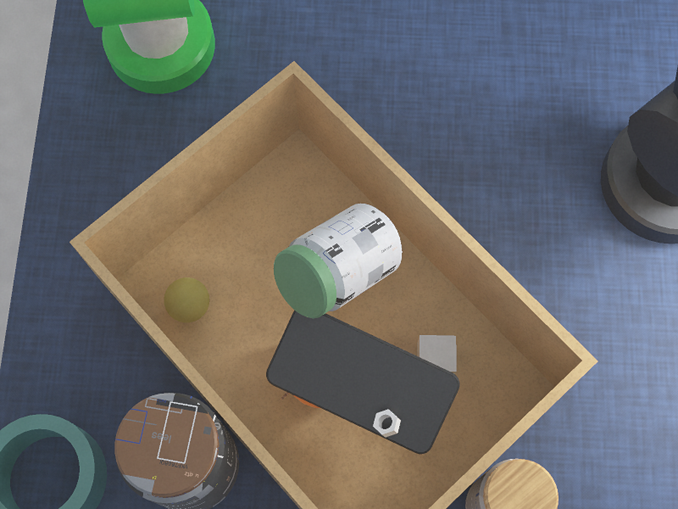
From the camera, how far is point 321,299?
0.822 meters

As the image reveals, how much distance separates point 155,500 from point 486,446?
0.310 metres

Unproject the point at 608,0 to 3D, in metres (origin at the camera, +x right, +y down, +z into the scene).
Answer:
(0.288, -0.272, 1.079)

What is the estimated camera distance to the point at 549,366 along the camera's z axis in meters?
0.914

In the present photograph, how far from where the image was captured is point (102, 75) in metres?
1.056

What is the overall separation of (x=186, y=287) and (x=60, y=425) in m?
0.166

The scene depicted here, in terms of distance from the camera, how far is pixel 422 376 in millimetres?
858

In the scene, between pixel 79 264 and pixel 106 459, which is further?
pixel 79 264

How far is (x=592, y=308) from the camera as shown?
3.189 ft

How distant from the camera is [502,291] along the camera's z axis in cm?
87.6

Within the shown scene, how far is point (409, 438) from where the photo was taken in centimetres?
86.0

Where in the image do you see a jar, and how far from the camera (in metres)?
[337, 260], 0.824 metres

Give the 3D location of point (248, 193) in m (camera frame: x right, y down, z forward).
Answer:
(-0.091, -0.061, 1.009)

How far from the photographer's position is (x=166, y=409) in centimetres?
80.2

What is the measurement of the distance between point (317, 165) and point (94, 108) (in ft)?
0.791

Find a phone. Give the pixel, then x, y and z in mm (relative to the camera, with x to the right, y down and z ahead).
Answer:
(363,379), at (21, 107, 862)

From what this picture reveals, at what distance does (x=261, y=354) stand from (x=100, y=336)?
0.514ft

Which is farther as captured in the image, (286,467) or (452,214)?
(452,214)
